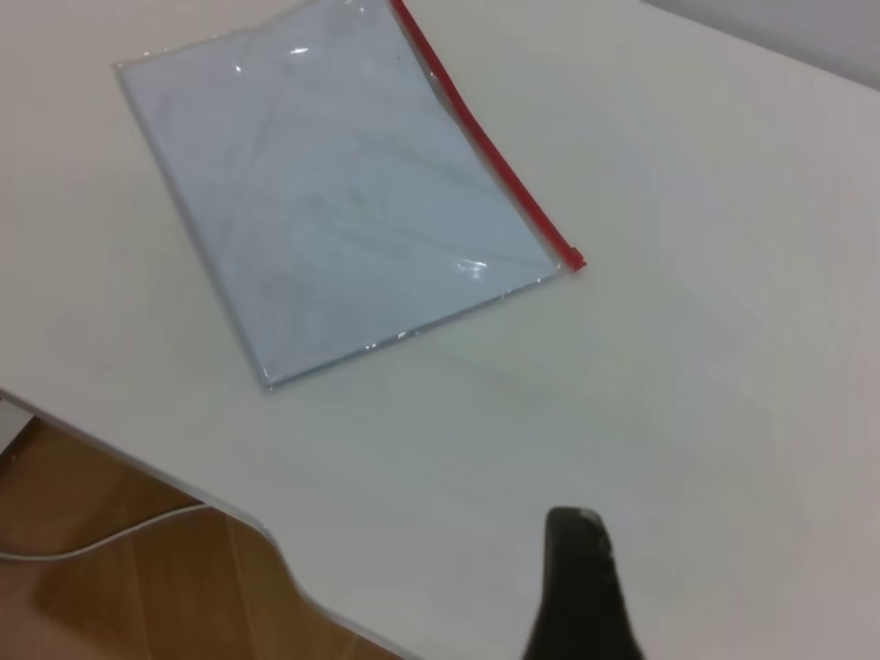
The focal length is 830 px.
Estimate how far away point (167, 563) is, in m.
1.296
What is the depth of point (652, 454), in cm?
51.9
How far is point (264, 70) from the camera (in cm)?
67.8
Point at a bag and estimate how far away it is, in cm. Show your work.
Position in the image: (330, 191)
Opposite edges: (192, 239), (466, 111)
Size in pixels = sqrt((466 - 192)^2 + (239 - 111)^2) = 302 px
Real size ≈ 23.8 cm
Depth = focal length * real size / size in pixels = 830 * 23.8 / 302 = 65.4 cm
